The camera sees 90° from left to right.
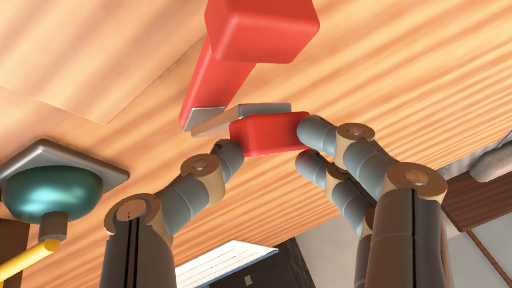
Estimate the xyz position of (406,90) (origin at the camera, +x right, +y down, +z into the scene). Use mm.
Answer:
(238, -85, 406)

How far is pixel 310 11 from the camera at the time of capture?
0.373 feet

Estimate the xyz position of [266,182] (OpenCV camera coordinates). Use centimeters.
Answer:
(2.1, 7.6, 50.7)

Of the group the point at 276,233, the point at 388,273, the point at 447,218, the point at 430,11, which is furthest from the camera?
the point at 447,218

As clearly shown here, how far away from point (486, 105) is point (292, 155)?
18.62 inches

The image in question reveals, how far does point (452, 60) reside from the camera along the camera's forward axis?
0.38 meters

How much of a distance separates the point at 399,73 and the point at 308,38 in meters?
0.31

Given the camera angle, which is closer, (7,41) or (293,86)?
(7,41)

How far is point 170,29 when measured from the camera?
19.4 centimetres

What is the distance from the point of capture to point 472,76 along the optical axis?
441mm

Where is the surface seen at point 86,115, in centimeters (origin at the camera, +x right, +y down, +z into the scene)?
(-15.2, -2.6, 23.0)

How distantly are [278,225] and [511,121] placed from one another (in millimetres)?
730

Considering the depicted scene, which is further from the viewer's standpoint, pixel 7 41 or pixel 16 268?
pixel 16 268

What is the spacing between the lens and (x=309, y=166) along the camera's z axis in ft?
0.37

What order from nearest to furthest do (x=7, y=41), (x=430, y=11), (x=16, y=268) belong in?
(x=7, y=41)
(x=16, y=268)
(x=430, y=11)

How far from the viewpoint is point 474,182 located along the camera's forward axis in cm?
204.1

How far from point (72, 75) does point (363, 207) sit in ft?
0.73

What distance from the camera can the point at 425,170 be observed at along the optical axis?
0.07 metres

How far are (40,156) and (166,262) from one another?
10.20 inches

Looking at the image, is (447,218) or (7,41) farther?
(447,218)

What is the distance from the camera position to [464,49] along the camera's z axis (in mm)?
369

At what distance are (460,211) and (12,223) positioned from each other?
2.57m

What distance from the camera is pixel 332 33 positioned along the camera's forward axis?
267 millimetres
